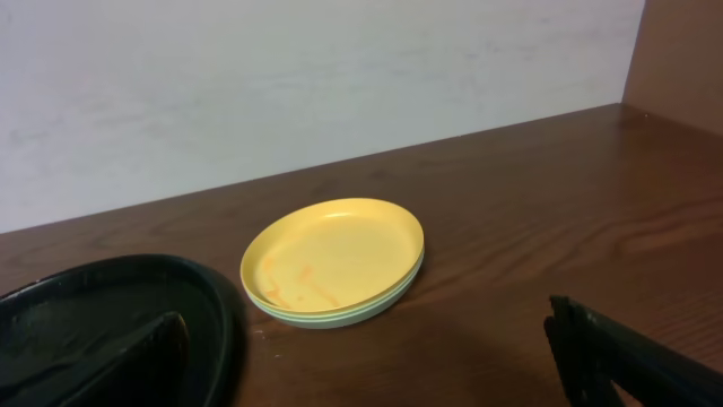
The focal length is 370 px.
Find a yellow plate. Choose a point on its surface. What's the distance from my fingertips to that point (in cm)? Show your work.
Where the fingertips would meet: at (357, 336), depth ≈ 9.5 cm
Yellow plate: at (332, 256), depth ≈ 39.7 cm
Forward = object depth - fingertip depth = 39.7 - 9.5 = 30.2 cm
Right of the fingertips ≈ -2.7 cm
Down from the fingertips ≈ 2.3 cm
Distance = √(forward² + right² + down²) = √(30.2² + (-2.7)² + 2.3²) = 30.4 cm
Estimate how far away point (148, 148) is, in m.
0.566
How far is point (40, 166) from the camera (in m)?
0.554
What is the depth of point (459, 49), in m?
0.576
